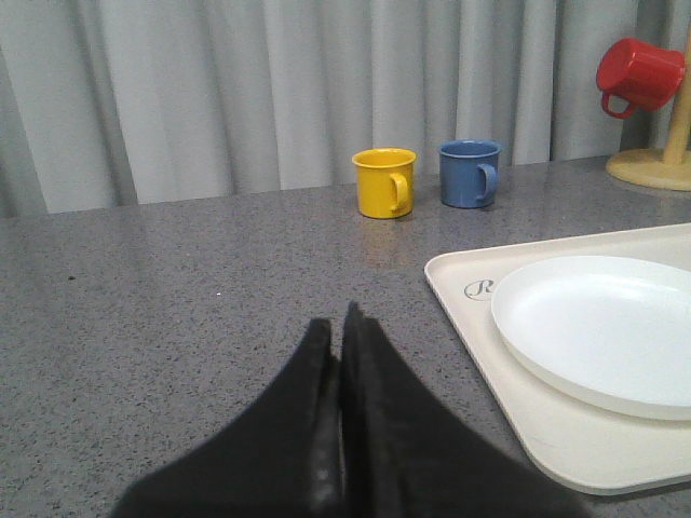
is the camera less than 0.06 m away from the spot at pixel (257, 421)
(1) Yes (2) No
(2) No
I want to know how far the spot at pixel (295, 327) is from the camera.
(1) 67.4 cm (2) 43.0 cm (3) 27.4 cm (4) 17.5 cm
(2) 43.0 cm
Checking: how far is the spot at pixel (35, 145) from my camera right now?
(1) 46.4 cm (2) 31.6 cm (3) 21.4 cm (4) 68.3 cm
(4) 68.3 cm
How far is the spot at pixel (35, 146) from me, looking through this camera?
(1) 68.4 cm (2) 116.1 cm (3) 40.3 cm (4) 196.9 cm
(1) 68.4 cm
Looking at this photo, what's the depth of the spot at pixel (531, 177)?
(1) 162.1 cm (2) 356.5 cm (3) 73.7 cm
(3) 73.7 cm
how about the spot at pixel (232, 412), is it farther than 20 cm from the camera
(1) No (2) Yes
(2) Yes
